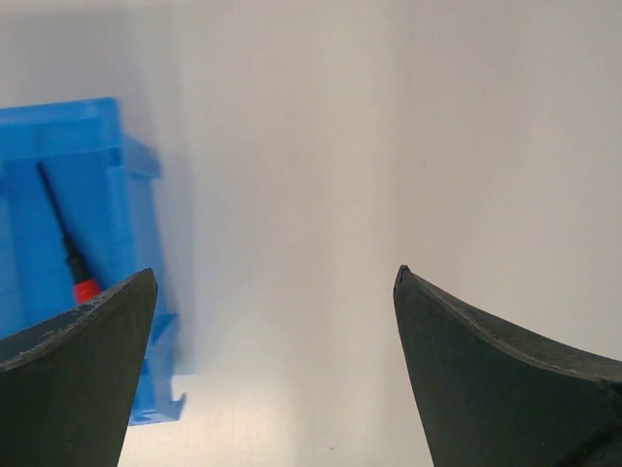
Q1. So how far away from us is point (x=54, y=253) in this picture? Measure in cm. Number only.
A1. 35.2

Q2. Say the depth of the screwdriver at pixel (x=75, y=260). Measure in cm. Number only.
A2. 35.0

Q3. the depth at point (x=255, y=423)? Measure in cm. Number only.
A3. 38.4

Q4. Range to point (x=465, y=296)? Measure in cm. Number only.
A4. 40.4

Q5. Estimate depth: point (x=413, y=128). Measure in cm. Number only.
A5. 38.8

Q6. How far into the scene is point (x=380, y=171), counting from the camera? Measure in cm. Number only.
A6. 38.6

